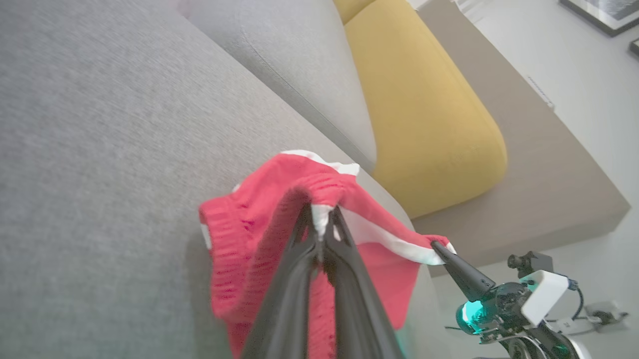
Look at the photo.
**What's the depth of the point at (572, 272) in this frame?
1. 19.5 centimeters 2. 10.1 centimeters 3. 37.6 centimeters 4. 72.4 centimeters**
4

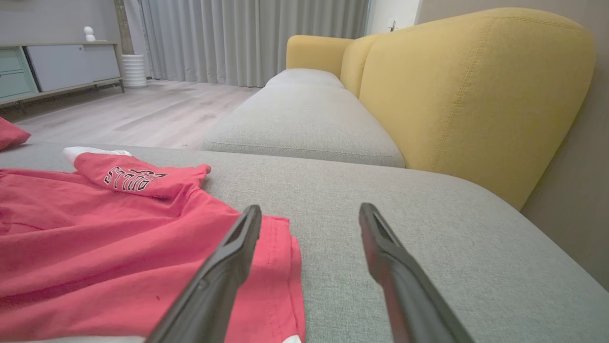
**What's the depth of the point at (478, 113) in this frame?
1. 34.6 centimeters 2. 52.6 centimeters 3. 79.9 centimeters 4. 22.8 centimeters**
2

